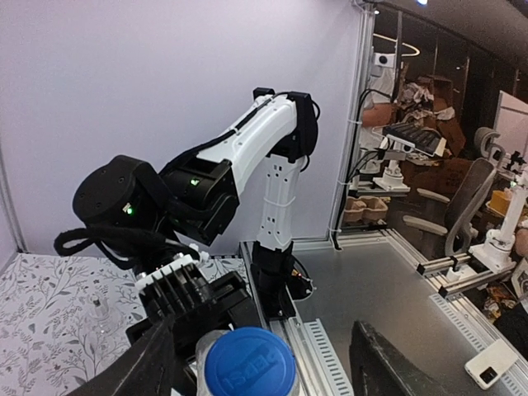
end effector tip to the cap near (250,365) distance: 0.018m.
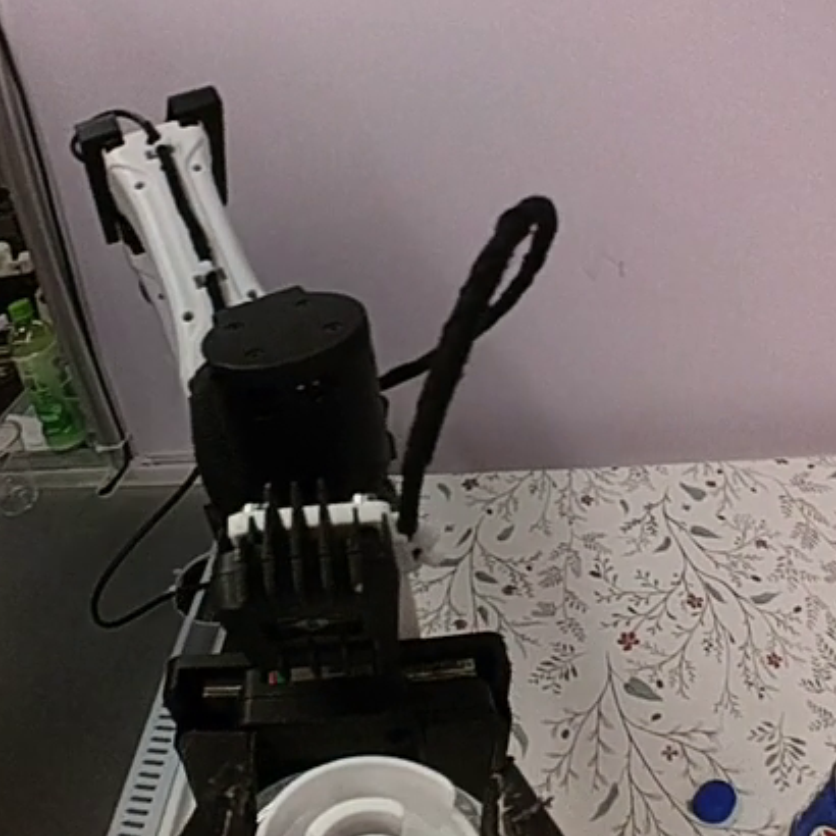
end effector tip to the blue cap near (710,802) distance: 0.428m.
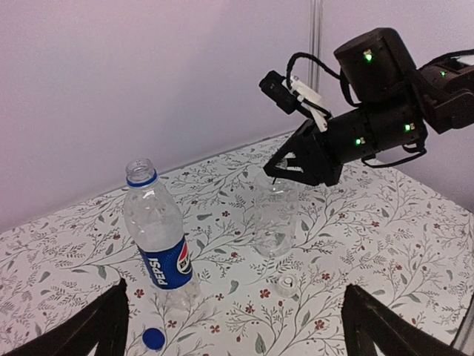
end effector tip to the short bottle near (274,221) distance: 0.403m.
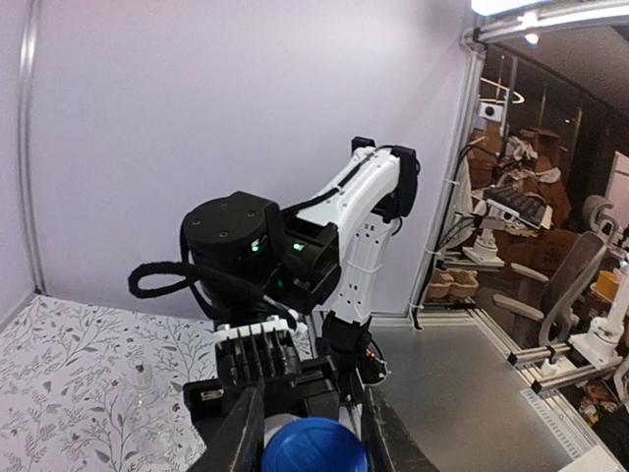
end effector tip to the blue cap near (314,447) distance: 0.029m.
